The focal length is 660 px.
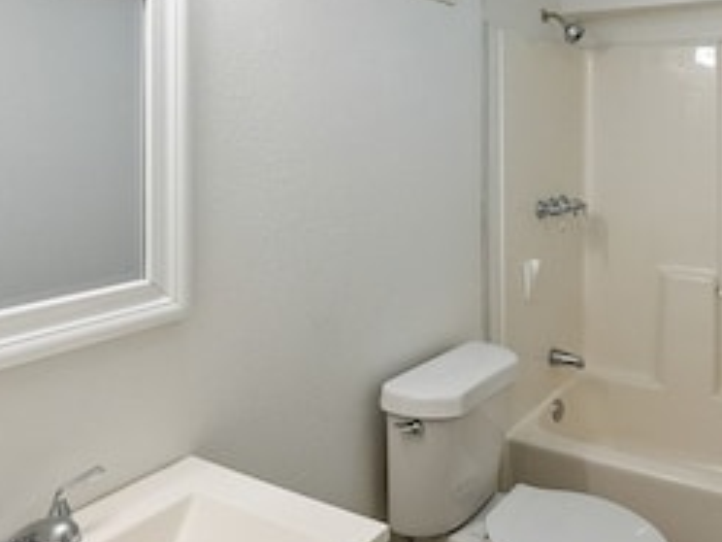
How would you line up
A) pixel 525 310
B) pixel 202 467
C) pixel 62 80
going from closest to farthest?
1. pixel 62 80
2. pixel 202 467
3. pixel 525 310

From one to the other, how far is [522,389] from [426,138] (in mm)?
1058

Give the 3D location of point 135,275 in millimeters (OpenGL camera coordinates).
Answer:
(-380, 15, -1390)

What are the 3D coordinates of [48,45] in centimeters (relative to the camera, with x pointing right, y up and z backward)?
(-49, 39, -122)

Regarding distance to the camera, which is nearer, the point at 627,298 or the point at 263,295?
the point at 263,295

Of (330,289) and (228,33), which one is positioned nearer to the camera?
(228,33)

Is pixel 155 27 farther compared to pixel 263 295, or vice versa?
pixel 263 295

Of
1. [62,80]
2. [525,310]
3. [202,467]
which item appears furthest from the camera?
[525,310]

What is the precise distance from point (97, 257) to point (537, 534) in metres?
1.21

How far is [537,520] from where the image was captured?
5.98 feet

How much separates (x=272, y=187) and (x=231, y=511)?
2.07 feet

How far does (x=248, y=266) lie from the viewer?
5.11 ft

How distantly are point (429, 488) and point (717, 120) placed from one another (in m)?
1.77

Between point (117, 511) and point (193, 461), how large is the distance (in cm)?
16

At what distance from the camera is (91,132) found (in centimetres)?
130

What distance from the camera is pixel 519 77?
7.42 feet

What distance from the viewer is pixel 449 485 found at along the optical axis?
1823 millimetres

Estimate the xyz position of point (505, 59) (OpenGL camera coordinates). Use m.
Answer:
(0.51, 0.74, -2.17)

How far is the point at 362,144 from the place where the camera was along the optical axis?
1.74m

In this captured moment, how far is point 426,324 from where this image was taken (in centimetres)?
203

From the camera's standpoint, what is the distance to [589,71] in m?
2.69

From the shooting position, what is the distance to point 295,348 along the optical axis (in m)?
1.68

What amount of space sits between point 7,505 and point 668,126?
7.74 feet
